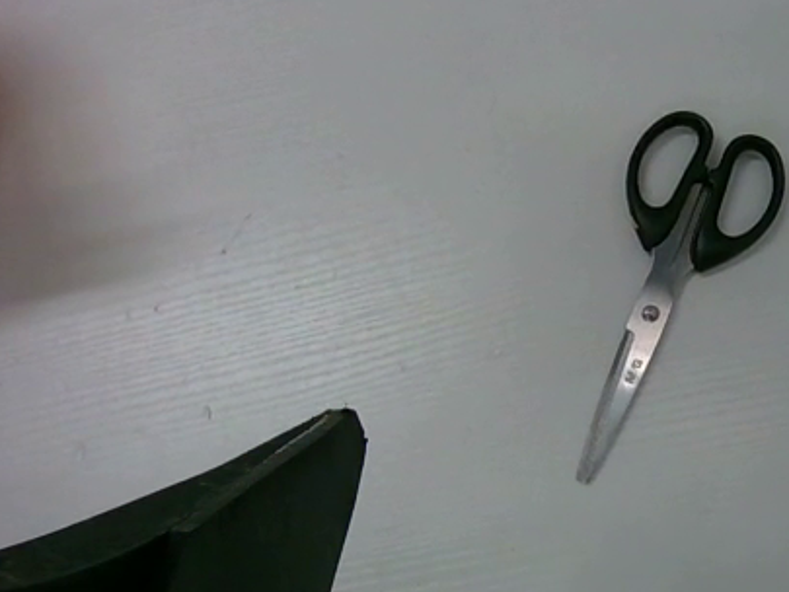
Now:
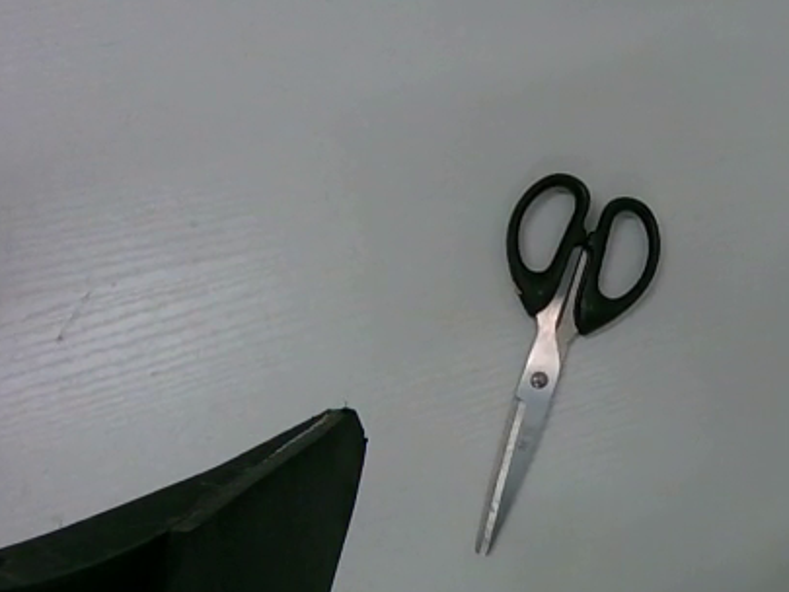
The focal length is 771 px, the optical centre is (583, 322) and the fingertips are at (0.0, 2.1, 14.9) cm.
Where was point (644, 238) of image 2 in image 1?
[768, 178]
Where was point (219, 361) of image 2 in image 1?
[353, 282]
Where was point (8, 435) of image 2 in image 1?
[176, 334]
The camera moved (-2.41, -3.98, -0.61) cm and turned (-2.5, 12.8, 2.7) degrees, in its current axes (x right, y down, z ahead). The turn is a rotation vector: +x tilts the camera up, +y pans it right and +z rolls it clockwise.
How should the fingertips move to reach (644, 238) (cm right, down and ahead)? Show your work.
Match in image 1: (768, 178)
Lens distortion: small
Without the rotation = (768, 178) rotated by (2.5, -12.8, -2.7) degrees = (586, 143)
Disparity in y = 143 − 238 = -95 px
Pixels from centre = 143 − 322 = -179 px
Depth = (focal length × move down − pixels from centre × move ahead) / disparity = (771 × (-3.98) − (-179) × (-0.61)) / (-95) = (-3068.58 − 109.19) / (-95) = -3177.77 / (-95) = 33.5 cm
Right of the camera = (x − centre x) × depth / focal length = (644 − 583) × 33.5 / 771 = 2.7 cm
Down from the camera = (y − centre y) × depth / focal length = (238 − 322) × 33.5 / 771 = -3.6 cm
Offset = (right, down, depth) − fingertips = (2.7, -3.6, 33.5) − (0.0, 2.1, 14.9) = (2.7, -5.7, 18.6) cm
Would closing now pinch that exact spot? no
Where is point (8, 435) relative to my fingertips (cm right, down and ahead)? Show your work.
Match in image 1: (176, 334)
Lens distortion: small
Without the rotation = (176, 334) rotated by (2.5, -12.8, -2.7) degrees = (-78, 326)
Disparity in y = 326 − 435 = -109 px
Pixels from centre = 326 − 322 = 4 px
Depth = (focal length × move down − pixels from centre × move ahead) / disparity = (771 × (-3.98) − 4 × (-0.61)) / (-109) = (-3068.58 − (-2.44)) / (-109) = -3066.14 / (-109) = 28.1 cm
Right of the camera ≈ -21.3 cm
Down from the camera ≈ 4.2 cm
Offset = (right, down, depth) − fingertips = (-21.3, 4.2, 28.1) − (0.0, 2.1, 14.9) = (-21.3, 2.1, 13.2) cm
Would closing now pinch that exact spot? no
